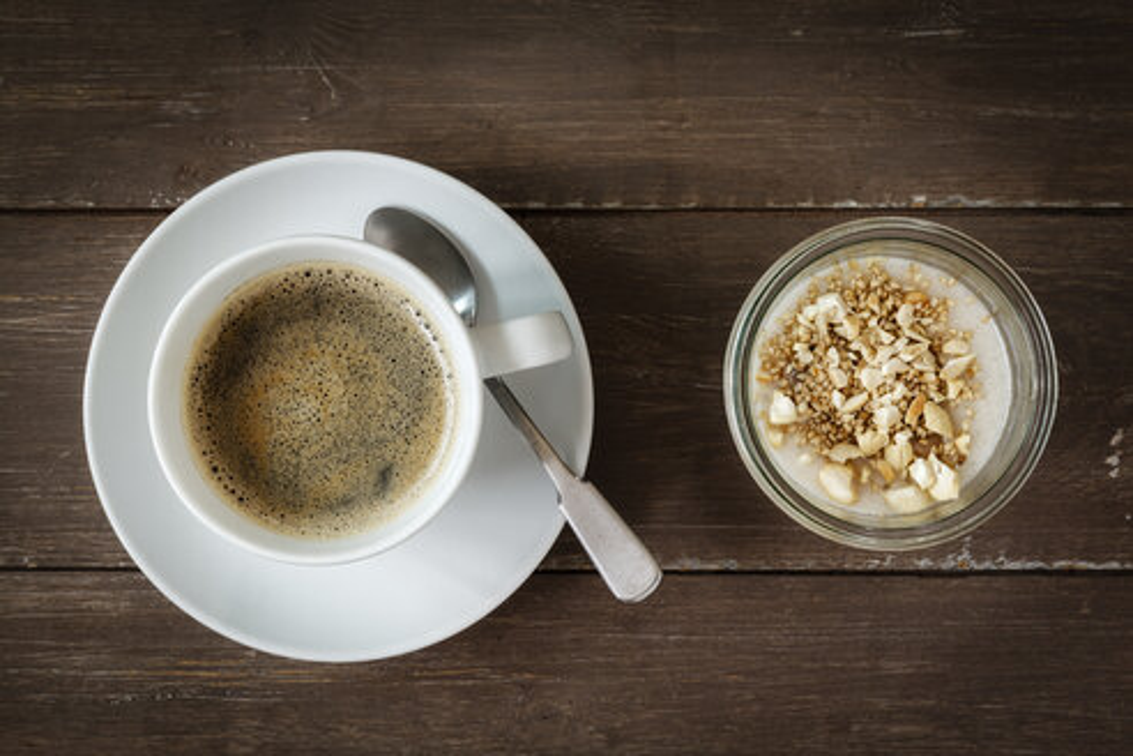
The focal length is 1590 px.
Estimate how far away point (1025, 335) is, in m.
0.486
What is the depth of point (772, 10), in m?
0.507
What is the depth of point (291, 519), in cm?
47.0
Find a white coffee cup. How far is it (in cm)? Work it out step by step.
Position in the image: (466, 383)
Endpoints: (153, 434), (567, 342)
Size in the image = √((567 - 153)² + (434 - 342)²) = 424 px
Real size ≈ 11.8 cm
Depth = focal length × real size / size in the image = 1590 × 11.8 / 424 = 44.2 cm
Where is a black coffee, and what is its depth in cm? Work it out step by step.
Position in the image: (318, 399)
Endpoints: (312, 535), (325, 263)
Size in the image = √((325 - 312)² + (535 - 263)²) = 272 px
Real size ≈ 8.0 cm
Depth = focal length × real size / size in the image = 1590 × 8.0 / 272 = 46.8 cm
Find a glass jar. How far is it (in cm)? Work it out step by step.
Position in the image: (1021, 369)
Endpoints: (862, 222), (945, 540)
Size in the image = √((945 - 862)² + (540 - 222)²) = 329 px
Real size ≈ 9.9 cm
Depth = focal length × real size / size in the image = 1590 × 9.9 / 329 = 47.8 cm
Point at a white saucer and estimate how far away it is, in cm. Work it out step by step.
Position in the image: (392, 577)
Endpoints: (254, 167), (406, 651)
Size in the image = √((406 - 254)² + (651 - 167)²) = 507 px
Real size ≈ 15.1 cm
Depth = focal length × real size / size in the image = 1590 × 15.1 / 507 = 47.4 cm
